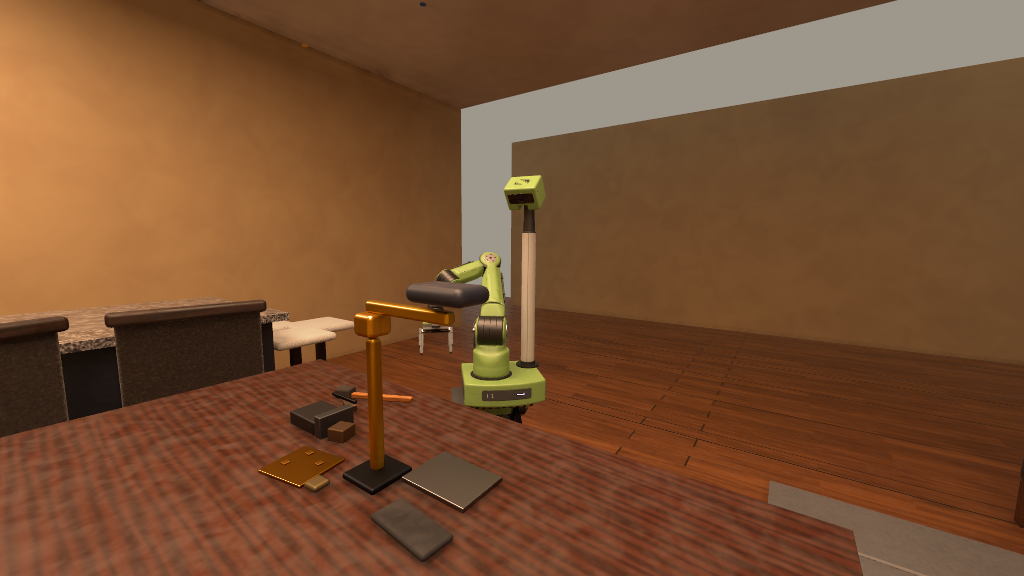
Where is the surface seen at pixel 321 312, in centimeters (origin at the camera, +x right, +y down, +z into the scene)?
(-201.0, 25.9, 414.7)

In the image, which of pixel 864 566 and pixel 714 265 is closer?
pixel 864 566

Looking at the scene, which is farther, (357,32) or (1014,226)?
(1014,226)

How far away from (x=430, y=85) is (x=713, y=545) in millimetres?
5211

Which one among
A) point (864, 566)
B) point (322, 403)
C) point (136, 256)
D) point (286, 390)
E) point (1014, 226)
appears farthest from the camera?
point (1014, 226)

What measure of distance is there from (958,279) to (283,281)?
7.280 meters

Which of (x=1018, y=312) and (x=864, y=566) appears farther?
(x=1018, y=312)

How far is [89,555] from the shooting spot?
0.651 m

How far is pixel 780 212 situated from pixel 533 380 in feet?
18.011

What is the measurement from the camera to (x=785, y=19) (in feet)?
10.912

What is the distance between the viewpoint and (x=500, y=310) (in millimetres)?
1435

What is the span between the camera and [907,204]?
15.139 feet

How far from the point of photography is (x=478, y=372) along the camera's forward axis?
137.5 cm

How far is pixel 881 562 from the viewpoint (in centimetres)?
155.6

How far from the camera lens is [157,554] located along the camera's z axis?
65.4 centimetres

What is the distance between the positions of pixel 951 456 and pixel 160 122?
583.9cm

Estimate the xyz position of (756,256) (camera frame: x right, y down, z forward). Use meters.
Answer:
(3.435, -0.443, 5.522)

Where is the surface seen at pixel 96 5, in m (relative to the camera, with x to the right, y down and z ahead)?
(-2.833, -1.926, 2.680)

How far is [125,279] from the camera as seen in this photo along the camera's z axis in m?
2.896

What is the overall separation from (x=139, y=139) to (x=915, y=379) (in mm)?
6936

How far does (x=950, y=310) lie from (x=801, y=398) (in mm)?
2959

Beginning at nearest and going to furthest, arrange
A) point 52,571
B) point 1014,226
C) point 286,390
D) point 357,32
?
point 52,571 → point 286,390 → point 357,32 → point 1014,226

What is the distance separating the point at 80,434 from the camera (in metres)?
1.053
